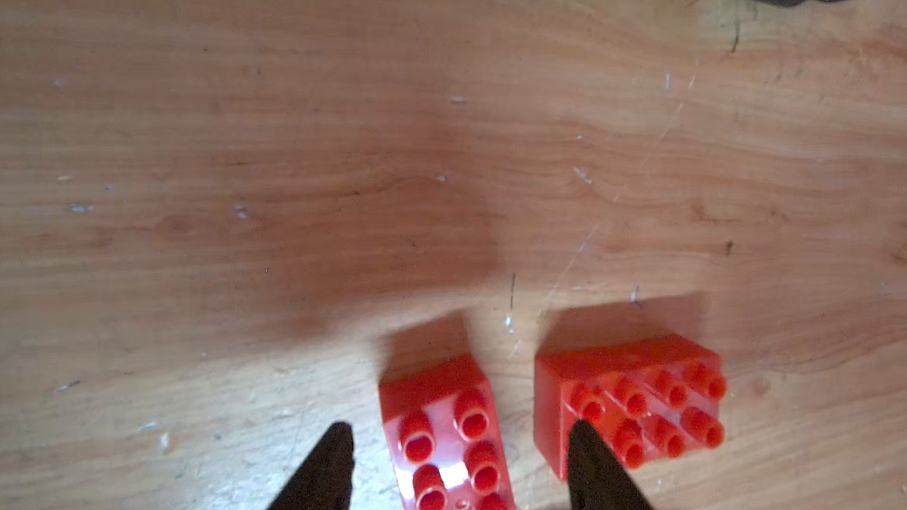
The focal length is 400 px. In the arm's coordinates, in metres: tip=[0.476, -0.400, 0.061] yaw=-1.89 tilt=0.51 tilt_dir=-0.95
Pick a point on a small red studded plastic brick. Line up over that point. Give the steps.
Small red studded plastic brick: pixel (439, 414)
Where the gripper would land: (438, 404)
Gap right in the picture ~ 0.000 m
Gap up in the picture ~ -0.002 m
Picture right, in the arm's axes = (cos(yaw), sin(yaw)) = (cos(-1.89), sin(-1.89)) = (-0.314, -0.949)
Picture up, in the arm's axes = (-sin(yaw), cos(yaw)) = (0.949, -0.314)
Move = gap right * picture right + gap up * picture up = 0.000 * (-0.314, -0.949) + (-0.002) * (0.949, -0.314) = (-0.002, 0.001) m
Goal = tip + move = (0.476, -0.400) + (-0.002, 0.001) = (0.474, -0.399) m
Length of the move = sqrt((-0.002)**2 + 0.001**2) = 0.002 m
Lined up already (within 0.02 m)? 0.002 < 0.02, so yes
